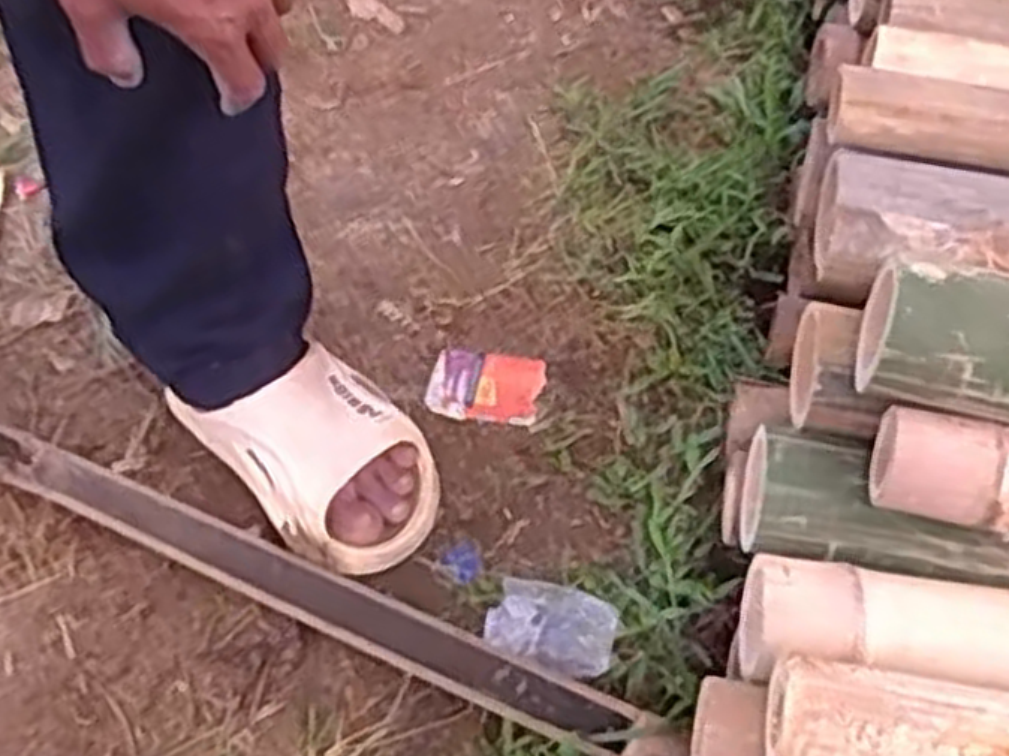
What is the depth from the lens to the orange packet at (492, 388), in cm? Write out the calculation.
Edge pixels: (428, 382), (541, 395)
Real span across the view: about 9.1 cm
Span in the image = sqrt((541 - 428)^2 + (395 - 382)^2) = 114 px
Focal length: about 1110 px
Distance = focal length * real span / span in the image = 1110 * 9.1 / 114 = 88.6 cm
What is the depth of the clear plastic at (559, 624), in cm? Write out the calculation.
Edge pixels: (487, 610), (614, 656)
Real span across the view: about 9.2 cm
Span in the image = sqrt((614 - 487)^2 + (656 - 610)^2) = 135 px
Distance = focal length * real span / span in the image = 1110 * 9.2 / 135 = 75.6 cm
